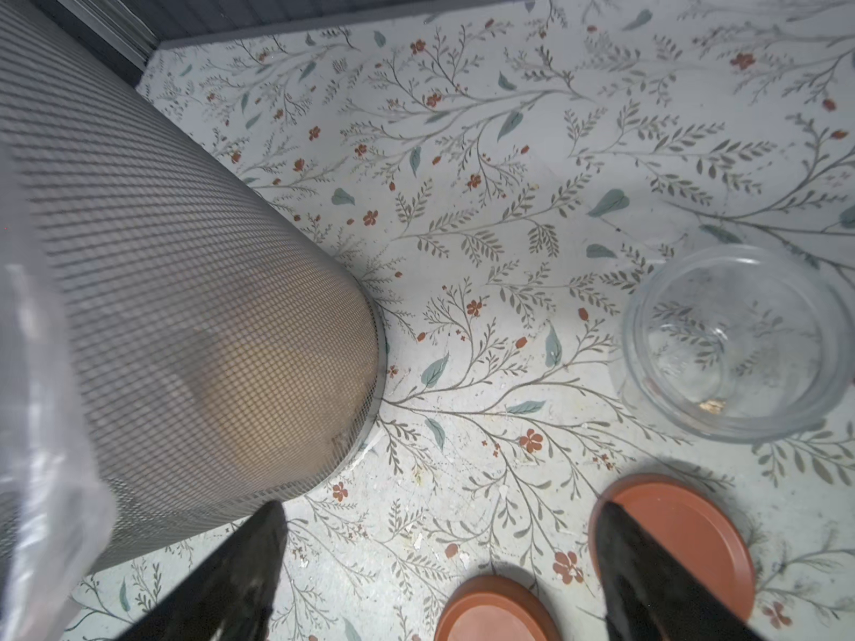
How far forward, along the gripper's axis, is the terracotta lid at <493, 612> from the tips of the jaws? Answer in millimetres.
65 mm
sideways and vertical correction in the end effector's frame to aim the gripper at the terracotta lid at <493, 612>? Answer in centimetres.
3.1 cm right; 17.2 cm down
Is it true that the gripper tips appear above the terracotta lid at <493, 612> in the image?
yes
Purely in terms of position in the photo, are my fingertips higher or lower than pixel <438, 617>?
higher
